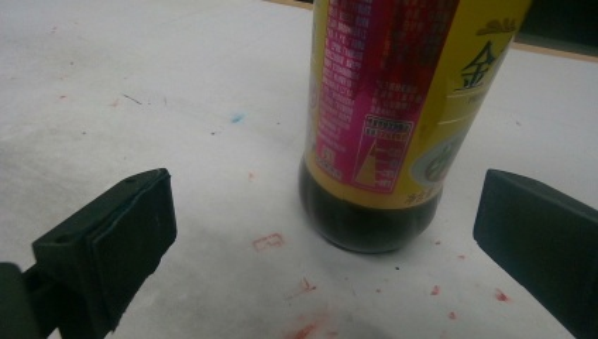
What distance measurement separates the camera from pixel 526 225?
0.074m

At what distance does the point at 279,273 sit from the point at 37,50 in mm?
328

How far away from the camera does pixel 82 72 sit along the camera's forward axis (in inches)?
10.29

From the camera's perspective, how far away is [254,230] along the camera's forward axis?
150 millimetres

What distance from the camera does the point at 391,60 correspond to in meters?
0.084

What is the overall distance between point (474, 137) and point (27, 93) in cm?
33.5

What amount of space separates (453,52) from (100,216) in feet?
0.300

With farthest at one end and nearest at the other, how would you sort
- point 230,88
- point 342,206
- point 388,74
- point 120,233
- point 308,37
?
point 308,37, point 230,88, point 342,206, point 388,74, point 120,233

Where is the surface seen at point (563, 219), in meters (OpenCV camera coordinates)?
(0.058, 0.011, 0.066)

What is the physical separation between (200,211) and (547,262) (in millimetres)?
139

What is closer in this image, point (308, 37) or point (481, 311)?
point (481, 311)

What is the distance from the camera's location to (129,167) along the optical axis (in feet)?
0.587

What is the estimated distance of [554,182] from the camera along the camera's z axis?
186 millimetres

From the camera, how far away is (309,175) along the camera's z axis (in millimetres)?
132

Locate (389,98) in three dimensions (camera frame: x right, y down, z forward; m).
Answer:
(0.027, -0.021, 0.090)

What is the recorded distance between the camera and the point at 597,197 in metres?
0.179

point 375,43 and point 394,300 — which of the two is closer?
point 375,43
